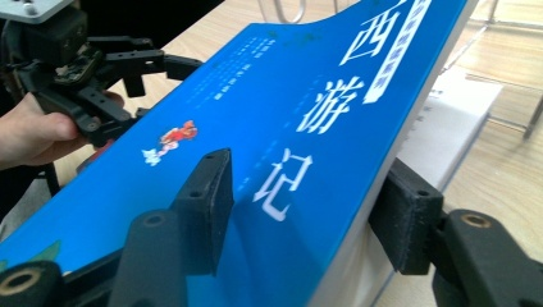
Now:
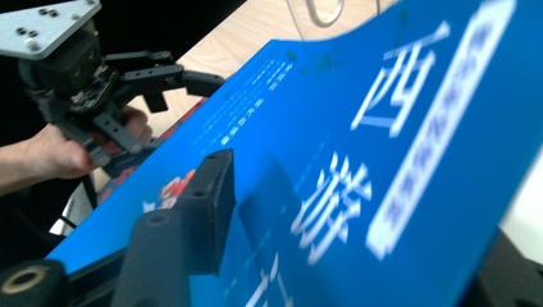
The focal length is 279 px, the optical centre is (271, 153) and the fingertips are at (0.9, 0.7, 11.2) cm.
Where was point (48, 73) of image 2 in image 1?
[38, 41]
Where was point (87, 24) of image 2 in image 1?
[75, 3]
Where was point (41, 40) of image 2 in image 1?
[37, 5]
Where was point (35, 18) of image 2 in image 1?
out of view
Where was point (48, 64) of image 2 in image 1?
[39, 32]
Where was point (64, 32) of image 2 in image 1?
[59, 3]
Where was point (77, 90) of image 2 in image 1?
[64, 62]
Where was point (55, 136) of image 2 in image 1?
[30, 112]
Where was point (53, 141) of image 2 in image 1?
[29, 116]
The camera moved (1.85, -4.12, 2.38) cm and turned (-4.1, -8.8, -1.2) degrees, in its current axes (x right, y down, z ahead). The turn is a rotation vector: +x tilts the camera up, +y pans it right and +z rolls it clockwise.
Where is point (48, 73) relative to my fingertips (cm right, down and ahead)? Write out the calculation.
Same point in image 1: (38, 41)
Lens distortion: small
With the camera's turn undone = (38, 41) rotated by (4.1, 8.8, 1.2) degrees = (100, 26)
Parallax in x = 100 - 48 = 52 px
Pixels from centre = 100 - 271 = -171 px
Depth = (focal length × move right - pixels from centre × move ahead) / parallax = (279 × 1.85 - (-171) × 2.38) / 52 = (516.15 - (-406.98)) / 52 = 923.13 / 52 = 17.8 cm
Right of the camera ≈ -14.4 cm
Down from the camera ≈ -5.1 cm
From the fingertips = (right, down, depth) - fingertips = (-14.4, -5.1, 17.8) - (0.9, 0.7, 11.2) = (-15.3, -5.8, 6.6) cm
Is that point where the fingertips would close? no
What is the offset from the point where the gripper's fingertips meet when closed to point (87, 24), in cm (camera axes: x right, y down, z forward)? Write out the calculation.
Same point in image 1: (75, 3)
Lens distortion: small
With the camera's turn undone = (75, 3) rotated by (4.1, 8.8, 1.2) degrees = (130, -12)
Parallax in x = 130 - 87 = 43 px
Pixels from centre = 130 - 271 = -141 px
Depth = (focal length × move right - pixels from centre × move ahead) / parallax = (279 × 1.85 - (-141) × 2.38) / 43 = (516.15 - (-335.58)) / 43 = 851.73 / 43 = 19.8 cm
Right of the camera = (x - centre x) × depth / focal length = (87 - 271) × 19.8 / 279 = -13.1 cm
Down from the camera = (y - centre y) × depth / focal length = (24 - 153) × 19.8 / 279 = -9.2 cm
From the fingertips = (right, down, depth) - fingertips = (-13.1, -9.2, 19.8) - (0.9, 0.7, 11.2) = (-14.0, -9.9, 8.6) cm
Is that point where the fingertips would close? no
